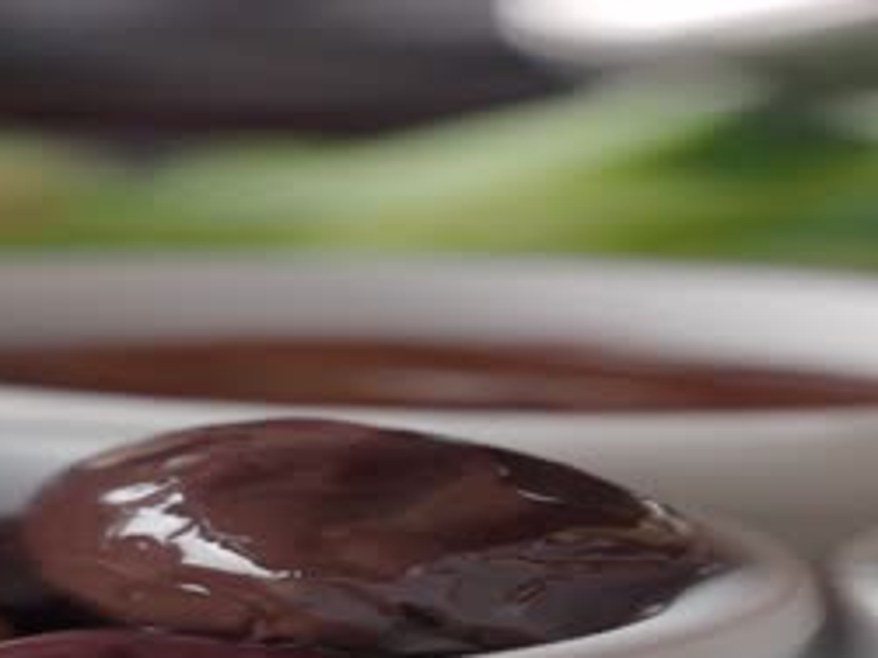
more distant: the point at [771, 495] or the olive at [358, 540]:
The point at [771, 495]
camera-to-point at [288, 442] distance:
165 mm
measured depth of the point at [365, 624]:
158 mm
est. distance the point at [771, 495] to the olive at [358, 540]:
35 mm
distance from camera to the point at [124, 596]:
163 mm
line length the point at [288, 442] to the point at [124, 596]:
9 mm
